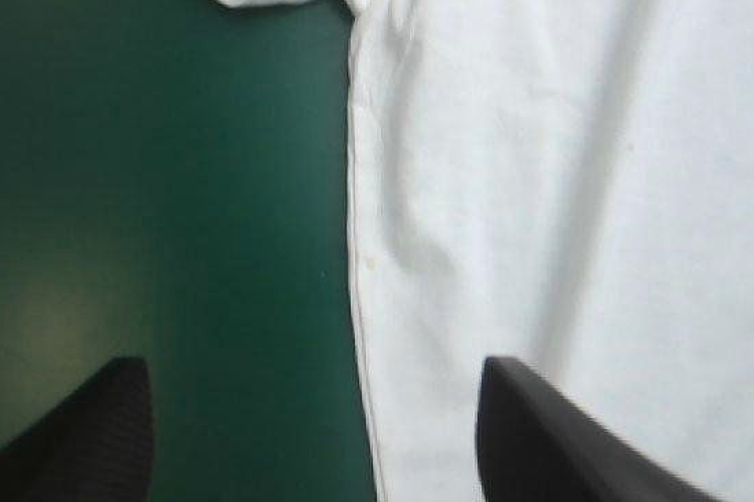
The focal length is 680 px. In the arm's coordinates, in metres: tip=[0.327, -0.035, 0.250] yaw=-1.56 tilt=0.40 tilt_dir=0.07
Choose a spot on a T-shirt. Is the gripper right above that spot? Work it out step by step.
T-shirt: at (555, 88)
Going straight down, the gripper lands at: (326, 313)
Error right in the picture ≈ 0.098 m
Error up in the picture ≈ 0.092 m
Picture right, in the arm's axes = (cos(yaw), sin(yaw)) = (cos(-1.56), sin(-1.56)) = (0.011, -1.000)
Picture up, in the arm's axes = (-sin(yaw), cos(yaw)) = (1.000, 0.011)
Move = error right * picture right + error up * picture up = 0.098 * (0.011, -1.000) + 0.092 * (1.000, 0.011) = (0.093, -0.097) m
Target = tip + move = (0.327, -0.035) + (0.093, -0.097) = (0.420, -0.132) m
Length of the move = sqrt(0.093^2 + (-0.097)^2) = 0.134 m
Lined up (within 0.02 m)? 0.134 >= 0.02, so no
